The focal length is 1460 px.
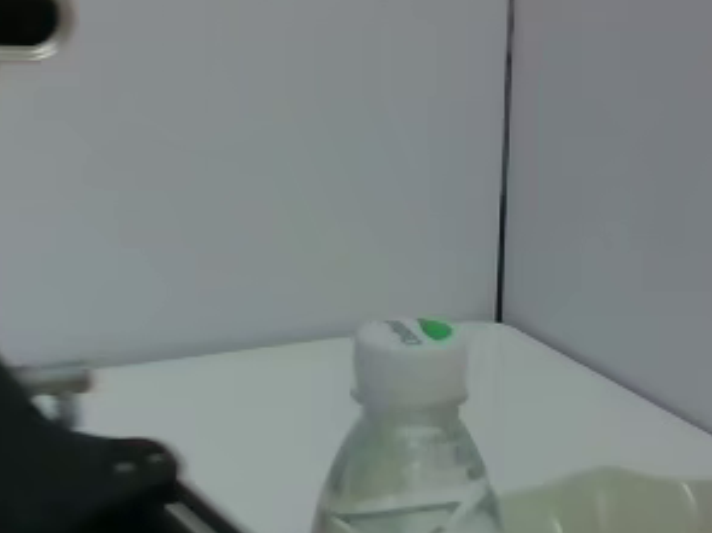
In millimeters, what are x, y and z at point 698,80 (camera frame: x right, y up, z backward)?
(181, 98, -798)

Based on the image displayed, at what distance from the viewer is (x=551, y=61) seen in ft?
3.064

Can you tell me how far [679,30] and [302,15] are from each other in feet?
0.766

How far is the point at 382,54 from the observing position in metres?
0.943

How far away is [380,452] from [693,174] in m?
0.451

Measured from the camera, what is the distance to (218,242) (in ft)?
3.069

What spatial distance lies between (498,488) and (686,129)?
8.91 inches

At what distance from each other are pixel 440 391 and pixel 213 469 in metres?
0.385

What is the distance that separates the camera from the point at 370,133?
95.5 cm

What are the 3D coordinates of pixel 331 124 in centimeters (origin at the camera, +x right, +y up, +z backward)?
(-1.6, 9.1, -94.3)

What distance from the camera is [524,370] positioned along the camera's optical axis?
92.0 cm

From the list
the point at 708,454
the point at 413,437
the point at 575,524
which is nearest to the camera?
the point at 413,437

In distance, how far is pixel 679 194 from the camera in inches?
32.45

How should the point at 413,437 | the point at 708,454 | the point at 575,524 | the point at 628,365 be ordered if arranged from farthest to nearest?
the point at 628,365, the point at 708,454, the point at 575,524, the point at 413,437

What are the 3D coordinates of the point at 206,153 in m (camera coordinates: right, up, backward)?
(-0.094, 0.071, -0.917)

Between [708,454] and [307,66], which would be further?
[307,66]

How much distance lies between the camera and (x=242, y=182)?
931mm

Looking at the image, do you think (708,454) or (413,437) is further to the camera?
(708,454)

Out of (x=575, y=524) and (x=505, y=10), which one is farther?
(x=505, y=10)

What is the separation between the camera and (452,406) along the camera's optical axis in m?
0.407

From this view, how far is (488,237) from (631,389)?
6.72 inches

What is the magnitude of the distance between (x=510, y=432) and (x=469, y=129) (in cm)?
24.5

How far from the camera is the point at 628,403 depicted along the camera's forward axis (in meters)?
0.863
